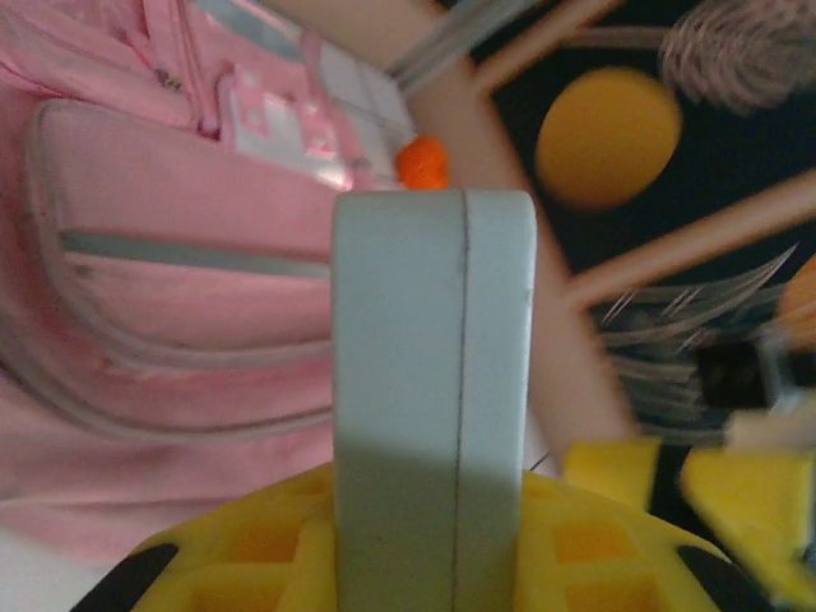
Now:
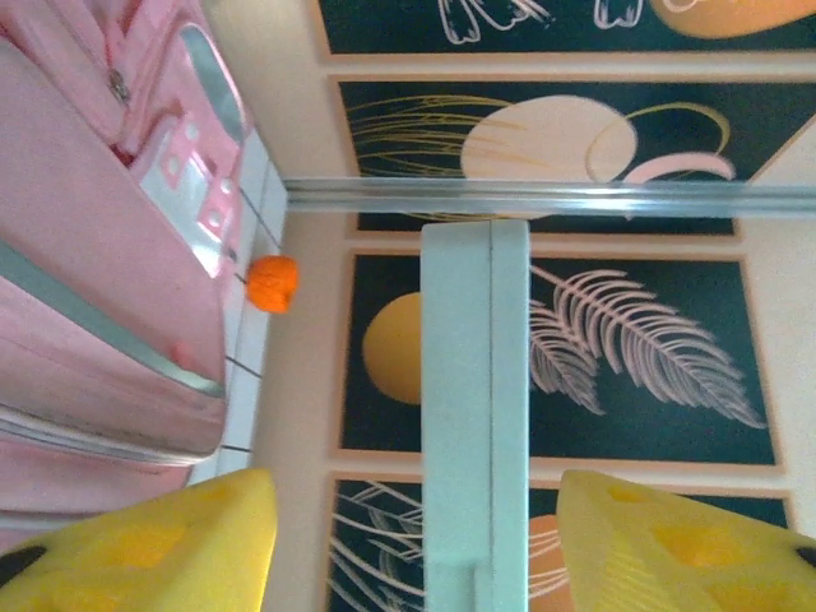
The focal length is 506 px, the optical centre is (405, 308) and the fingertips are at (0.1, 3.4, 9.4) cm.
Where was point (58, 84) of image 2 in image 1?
[119, 109]
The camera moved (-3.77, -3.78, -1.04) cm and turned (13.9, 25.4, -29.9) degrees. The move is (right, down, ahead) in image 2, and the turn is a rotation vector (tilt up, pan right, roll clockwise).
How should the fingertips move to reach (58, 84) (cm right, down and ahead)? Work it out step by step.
In image 1: (119, 109)
Lens distortion: small
Corrected for the turn = (119, 109) rotated by (-13.9, -25.4, 29.9) degrees = (-53, -14)
Shift in x = -53 - 58 = -111 px
Pixels from centre = -53 - 405 = -458 px
Depth = (focal length * move right - pixels from centre * move ahead) / shift = (506 * (-3.77) - (-458) * (-1.04)) / (-111) = (-1907.62 - 476.32) / (-111) = -2383.94 / (-111) = 21.5 cm
Right of the camera: about -15.0 cm
Down from the camera: about -9.7 cm
Offset = (right, down, depth) - fingertips = (-15.0, -9.7, 21.5) - (0.1, 3.4, 9.4) = (-15.1, -13.1, 12.1) cm
Would closing now pinch that exact spot? no
